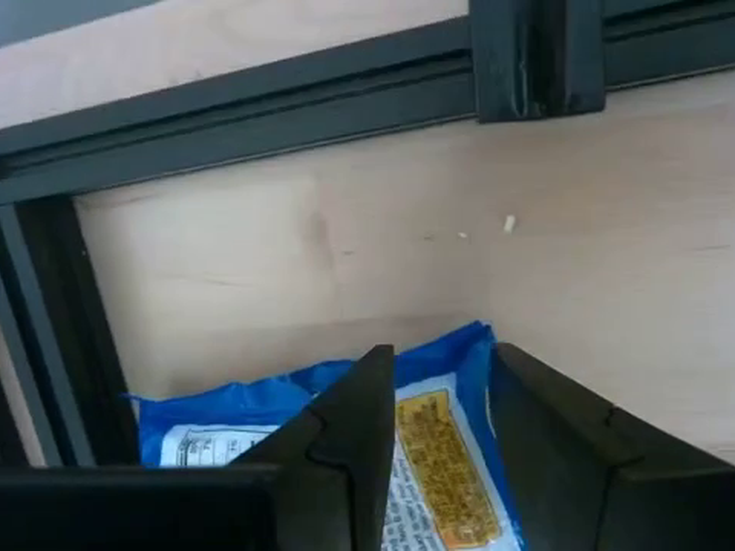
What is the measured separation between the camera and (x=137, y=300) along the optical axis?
0.525 ft

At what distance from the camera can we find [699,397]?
0.119 meters

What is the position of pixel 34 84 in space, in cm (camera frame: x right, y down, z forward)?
(-10.0, -5.7, 15.5)

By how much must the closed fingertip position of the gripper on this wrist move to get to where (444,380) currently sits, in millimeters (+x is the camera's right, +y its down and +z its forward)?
(-1, 4, 2)

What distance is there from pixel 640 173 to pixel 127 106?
0.126m

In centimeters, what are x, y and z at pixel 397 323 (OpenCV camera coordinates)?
(0.8, 1.3, 13.7)

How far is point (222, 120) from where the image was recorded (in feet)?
0.411

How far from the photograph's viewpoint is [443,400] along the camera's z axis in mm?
108

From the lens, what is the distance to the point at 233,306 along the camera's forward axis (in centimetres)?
15.1

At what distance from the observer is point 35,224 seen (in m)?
0.150

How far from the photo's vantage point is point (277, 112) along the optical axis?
12.1 cm

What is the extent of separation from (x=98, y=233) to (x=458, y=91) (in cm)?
11.9

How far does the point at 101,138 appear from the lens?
13.6 cm

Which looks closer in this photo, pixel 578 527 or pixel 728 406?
pixel 578 527

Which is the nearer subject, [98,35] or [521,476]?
[521,476]

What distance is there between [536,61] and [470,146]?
31mm

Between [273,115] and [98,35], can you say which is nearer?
[273,115]

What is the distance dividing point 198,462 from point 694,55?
15.4 cm

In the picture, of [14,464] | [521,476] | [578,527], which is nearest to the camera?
[578,527]

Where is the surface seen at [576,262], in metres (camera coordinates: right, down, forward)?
(0.052, -0.003, 0.120)

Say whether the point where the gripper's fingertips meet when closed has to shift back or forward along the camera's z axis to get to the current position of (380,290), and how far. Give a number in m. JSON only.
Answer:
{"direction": "forward", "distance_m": 0.028}

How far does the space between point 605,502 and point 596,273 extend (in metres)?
0.074

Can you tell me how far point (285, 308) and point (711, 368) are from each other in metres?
0.114

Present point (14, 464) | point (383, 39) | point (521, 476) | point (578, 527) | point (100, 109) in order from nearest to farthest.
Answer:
point (578, 527), point (521, 476), point (383, 39), point (100, 109), point (14, 464)

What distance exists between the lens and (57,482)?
0.118 ft

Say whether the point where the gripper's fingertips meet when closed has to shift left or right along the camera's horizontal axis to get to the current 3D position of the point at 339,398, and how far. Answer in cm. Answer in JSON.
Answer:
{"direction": "left", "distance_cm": 2.2}

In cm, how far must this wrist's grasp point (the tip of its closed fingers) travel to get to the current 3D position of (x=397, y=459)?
2.4
